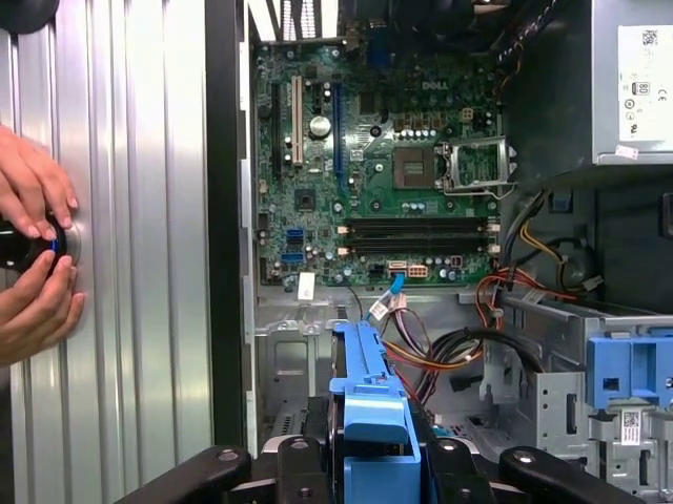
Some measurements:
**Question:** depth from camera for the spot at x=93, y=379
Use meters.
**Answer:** Approximately 0.441 meters.

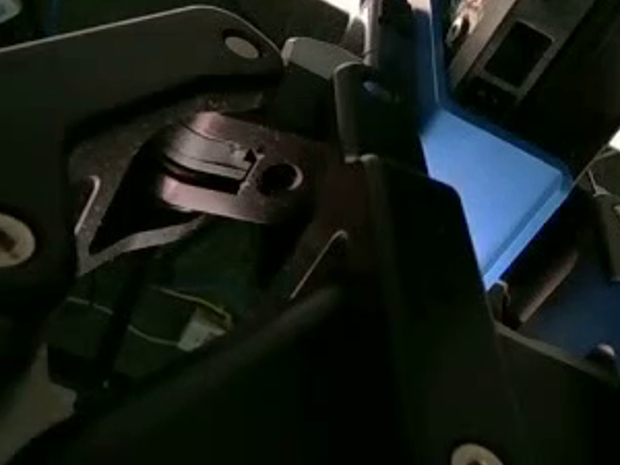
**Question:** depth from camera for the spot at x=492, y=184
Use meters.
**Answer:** Approximately 0.124 meters.

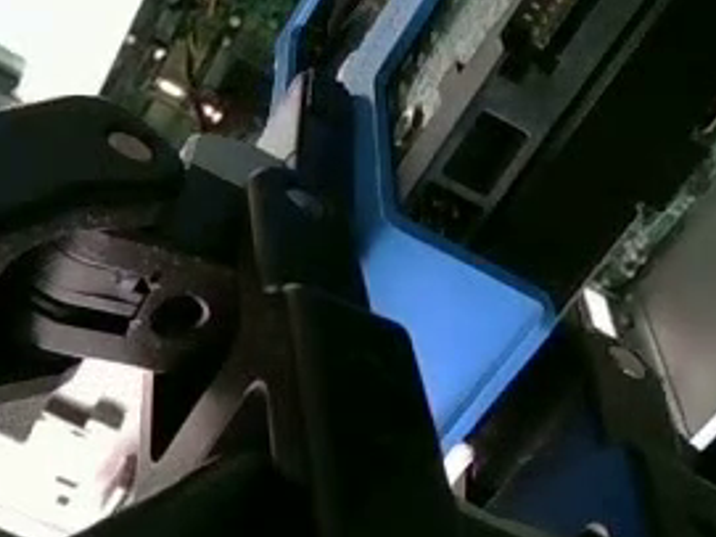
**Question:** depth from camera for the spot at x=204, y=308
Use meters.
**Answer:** Approximately 0.111 meters.

